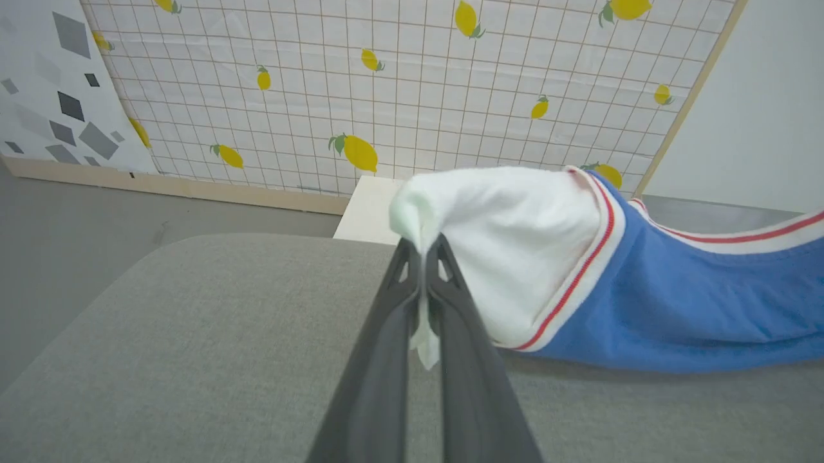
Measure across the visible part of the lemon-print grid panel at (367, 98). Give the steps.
Actual span ≈ 124.3 cm
Edge pixels: (121, 98), (686, 98)
Apparent span = 686 − 121 = 565 px
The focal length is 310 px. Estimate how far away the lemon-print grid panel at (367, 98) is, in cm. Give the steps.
Distance = focal length × actual span / apparent span = 310 × 124.3 / 565 = 68.2 cm
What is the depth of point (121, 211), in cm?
84.5
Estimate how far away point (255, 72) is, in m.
0.653
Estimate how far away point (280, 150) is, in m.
0.765
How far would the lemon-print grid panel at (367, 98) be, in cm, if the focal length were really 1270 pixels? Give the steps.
Distance = focal length × actual span / apparent span = 1270 × 124.3 / 565 = 279.4 cm
